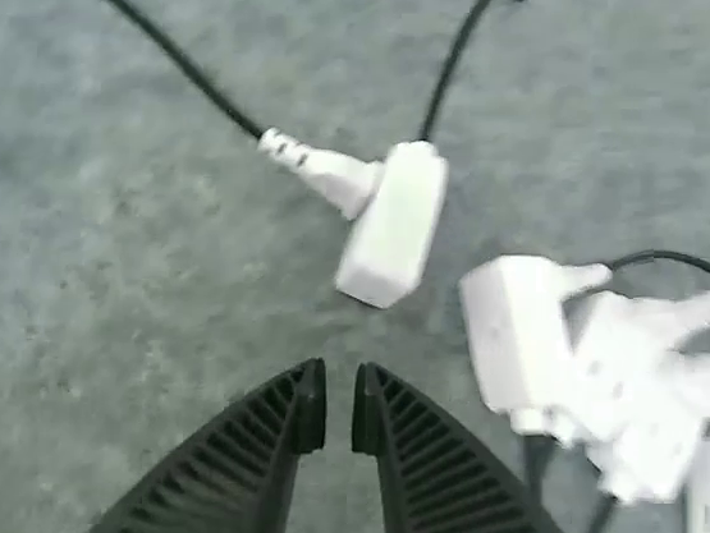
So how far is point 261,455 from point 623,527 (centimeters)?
About 16.5 centimeters.
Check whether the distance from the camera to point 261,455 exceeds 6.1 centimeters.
Yes.
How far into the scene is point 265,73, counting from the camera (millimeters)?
About 209 millimeters.
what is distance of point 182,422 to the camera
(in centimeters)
About 16.6 centimeters.
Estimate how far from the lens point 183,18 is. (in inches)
About 8.1 inches.
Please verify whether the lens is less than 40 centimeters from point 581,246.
Yes.
